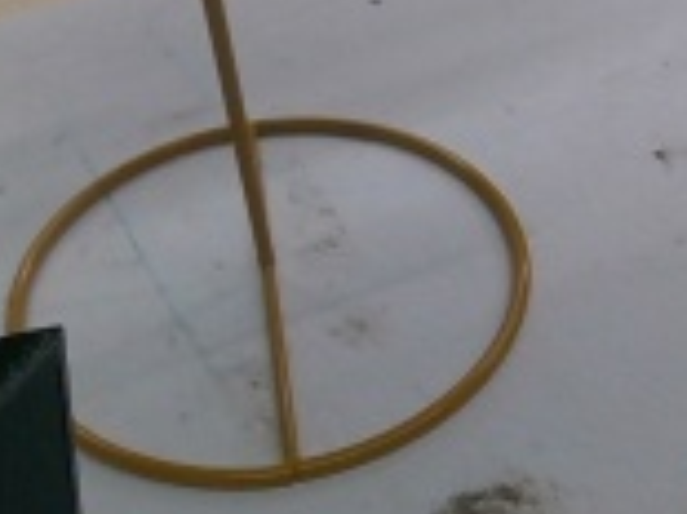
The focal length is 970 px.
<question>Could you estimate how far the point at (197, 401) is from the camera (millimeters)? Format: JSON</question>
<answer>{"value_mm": 268}</answer>
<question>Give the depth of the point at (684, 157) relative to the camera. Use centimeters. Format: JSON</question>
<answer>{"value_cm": 33.0}</answer>
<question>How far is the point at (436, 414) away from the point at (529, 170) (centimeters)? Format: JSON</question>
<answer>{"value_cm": 11.3}</answer>
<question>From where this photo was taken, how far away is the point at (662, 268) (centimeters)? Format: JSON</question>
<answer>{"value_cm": 29.1}</answer>
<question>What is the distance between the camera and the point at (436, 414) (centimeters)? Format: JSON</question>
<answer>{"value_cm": 25.3}</answer>
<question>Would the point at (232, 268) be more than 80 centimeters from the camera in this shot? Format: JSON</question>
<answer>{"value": false}</answer>
